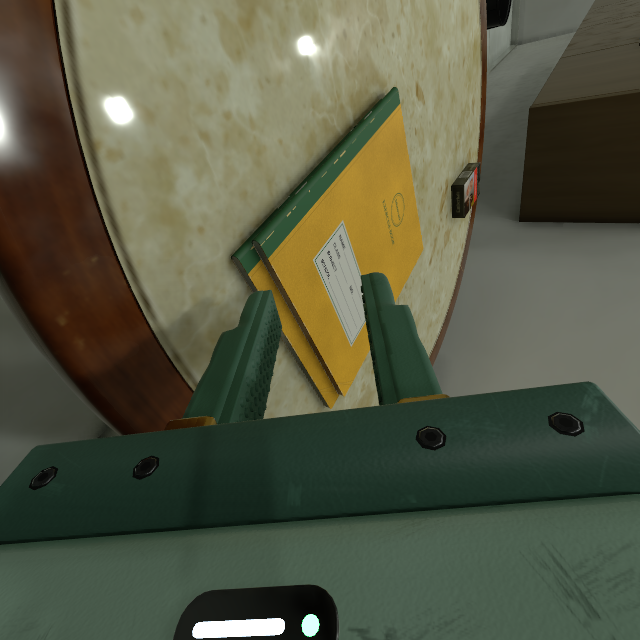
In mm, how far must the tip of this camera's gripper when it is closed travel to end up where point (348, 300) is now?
105

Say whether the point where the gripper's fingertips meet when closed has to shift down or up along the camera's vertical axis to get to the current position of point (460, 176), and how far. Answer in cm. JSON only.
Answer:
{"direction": "up", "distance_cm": 17.5}

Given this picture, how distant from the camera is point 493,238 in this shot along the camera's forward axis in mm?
785

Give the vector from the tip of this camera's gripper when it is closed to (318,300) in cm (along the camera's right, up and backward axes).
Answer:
(-0.1, 0.5, -7.1)

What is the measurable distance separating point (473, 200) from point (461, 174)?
41 mm

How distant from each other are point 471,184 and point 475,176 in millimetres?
19

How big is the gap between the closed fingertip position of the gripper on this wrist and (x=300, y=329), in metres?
0.073

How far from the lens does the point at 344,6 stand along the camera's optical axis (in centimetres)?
21.3

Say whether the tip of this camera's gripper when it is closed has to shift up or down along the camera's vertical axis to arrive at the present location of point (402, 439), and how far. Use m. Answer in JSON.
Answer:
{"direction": "down", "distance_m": 0.028}

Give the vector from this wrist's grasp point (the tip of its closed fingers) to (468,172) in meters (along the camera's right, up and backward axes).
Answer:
(0.191, 0.182, -0.298)

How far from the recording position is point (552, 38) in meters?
2.386

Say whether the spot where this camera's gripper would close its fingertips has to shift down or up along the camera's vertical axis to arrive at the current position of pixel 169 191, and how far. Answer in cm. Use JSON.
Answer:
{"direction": "up", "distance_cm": 4.5}

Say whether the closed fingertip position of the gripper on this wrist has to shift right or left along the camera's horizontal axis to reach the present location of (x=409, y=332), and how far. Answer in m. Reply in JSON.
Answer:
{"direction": "right", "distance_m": 0.027}

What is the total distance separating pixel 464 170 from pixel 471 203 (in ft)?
0.142

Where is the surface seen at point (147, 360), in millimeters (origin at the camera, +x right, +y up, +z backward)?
(-73, -17, -148)

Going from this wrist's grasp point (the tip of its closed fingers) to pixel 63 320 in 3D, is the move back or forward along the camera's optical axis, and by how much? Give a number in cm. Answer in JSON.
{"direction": "back", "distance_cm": 3.2}

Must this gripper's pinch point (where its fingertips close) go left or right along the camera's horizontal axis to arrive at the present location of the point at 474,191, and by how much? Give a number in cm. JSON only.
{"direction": "right", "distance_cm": 20.6}

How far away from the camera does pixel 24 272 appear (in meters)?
0.110

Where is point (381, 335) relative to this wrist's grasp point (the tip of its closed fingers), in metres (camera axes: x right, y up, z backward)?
(0.019, -0.012, 0.046)

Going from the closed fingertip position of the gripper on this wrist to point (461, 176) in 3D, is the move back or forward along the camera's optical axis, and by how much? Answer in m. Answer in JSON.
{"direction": "forward", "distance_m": 0.294}
